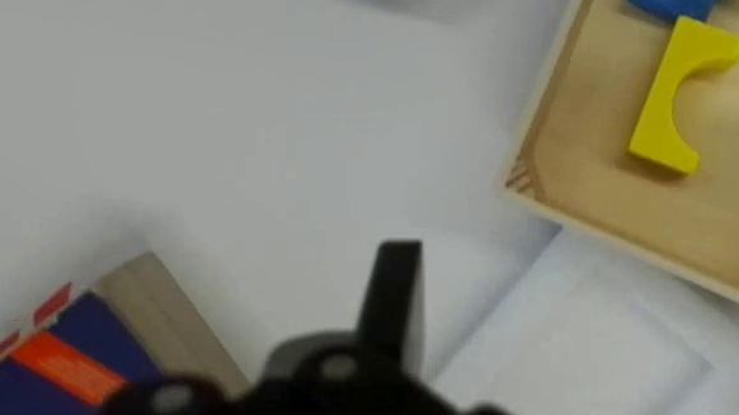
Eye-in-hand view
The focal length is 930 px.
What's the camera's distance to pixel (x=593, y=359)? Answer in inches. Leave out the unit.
17.2
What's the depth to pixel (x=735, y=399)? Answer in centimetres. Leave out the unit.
41.3
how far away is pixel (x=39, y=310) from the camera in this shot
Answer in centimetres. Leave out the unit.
52.4
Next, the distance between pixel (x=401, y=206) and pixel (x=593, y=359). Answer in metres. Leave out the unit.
0.120
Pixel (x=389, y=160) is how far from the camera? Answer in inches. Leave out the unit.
18.2
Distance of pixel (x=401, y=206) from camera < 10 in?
Nope.
